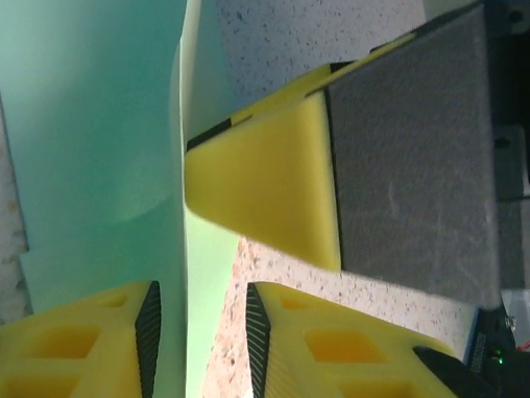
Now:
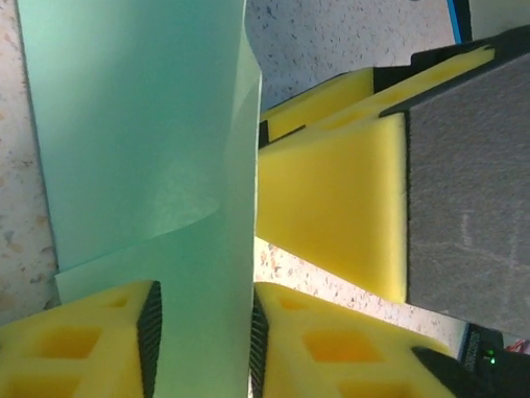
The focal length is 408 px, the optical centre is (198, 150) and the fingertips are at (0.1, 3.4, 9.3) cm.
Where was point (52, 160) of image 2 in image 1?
[21, 151]
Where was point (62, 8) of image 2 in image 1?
[29, 16]
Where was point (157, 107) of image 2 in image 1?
[124, 104]
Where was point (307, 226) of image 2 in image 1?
[252, 208]
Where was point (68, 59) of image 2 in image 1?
[35, 60]
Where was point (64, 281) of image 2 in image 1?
[28, 260]
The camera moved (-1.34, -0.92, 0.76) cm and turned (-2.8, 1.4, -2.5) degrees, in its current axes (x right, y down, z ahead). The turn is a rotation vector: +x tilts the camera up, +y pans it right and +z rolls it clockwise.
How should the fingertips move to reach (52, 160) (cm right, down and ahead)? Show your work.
In image 1: (21, 151)
Lens distortion: small
Corrected for the turn = (21, 151) rotated by (2.8, -1.4, 2.5) degrees = (9, 123)
Parallax in x = 9 − 52 = -43 px
Pixels from centre = 9 − 198 = -189 px
Depth = (focal length × move right − pixels from centre × move ahead) / parallax = (408 × (-1.34) − (-189) × 0.76) / (-43) = (-546.72 − (-143.64)) / (-43) = -403.08 / (-43) = 9.4 cm
Right of the camera = (x − centre x) × depth / focal length = (52 − 198) × 9.4 / 408 = -3.4 cm
Down from the camera = (y − centre y) × depth / focal length = (160 − 150) × 9.4 / 408 = 0.2 cm
From the fingertips = (right, down, depth) − fingertips = (-3.4, 0.2, 9.4) − (0.1, 3.4, 9.3) = (-3.5, -3.2, 0.1) cm
Between the fingers? no
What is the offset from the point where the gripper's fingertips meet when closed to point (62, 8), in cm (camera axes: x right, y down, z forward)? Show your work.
In image 1: (29, 16)
Lens distortion: small
Corrected for the turn = (29, 16) rotated by (2.8, -1.4, 2.5) degrees = (21, -16)
Parallax in x = 21 − 62 = -41 px
Pixels from centre = 21 − 198 = -177 px
Depth = (focal length × move right − pixels from centre × move ahead) / parallax = (408 × (-1.34) − (-177) × 0.76) / (-41) = (-546.72 − (-134.52)) / (-41) = -412.2 / (-41) = 10.1 cm
Right of the camera = (x − centre x) × depth / focal length = (62 − 198) × 10.1 / 408 = -3.4 cm
Down from the camera = (y − centre y) × depth / focal length = (8 − 150) × 10.1 / 408 = -3.5 cm
From the fingertips = (right, down, depth) − fingertips = (-3.4, -3.5, 10.1) − (0.1, 3.4, 9.3) = (-3.5, -6.9, 0.8) cm
Between the fingers? no
